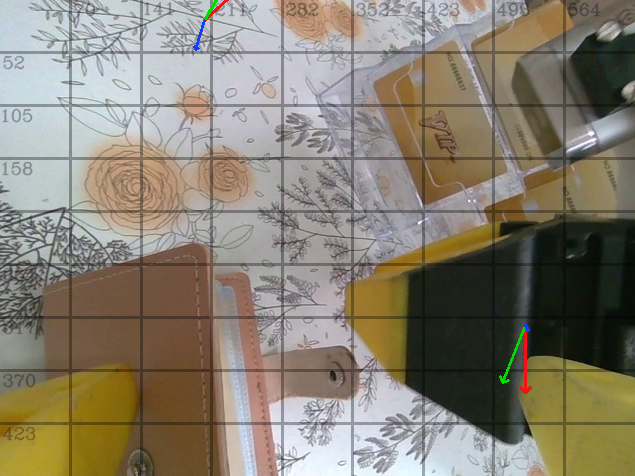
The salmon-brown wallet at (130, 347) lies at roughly ten centimetres from the camera.
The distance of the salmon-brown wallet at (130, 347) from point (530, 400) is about ten centimetres.
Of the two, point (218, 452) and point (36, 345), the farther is point (36, 345).
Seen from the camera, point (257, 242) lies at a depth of twenty centimetres.
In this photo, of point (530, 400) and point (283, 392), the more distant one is point (283, 392).
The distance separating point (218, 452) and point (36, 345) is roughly nine centimetres.
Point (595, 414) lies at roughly seven centimetres from the camera.
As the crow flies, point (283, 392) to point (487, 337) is ten centimetres.
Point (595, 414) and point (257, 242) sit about fifteen centimetres from each other.
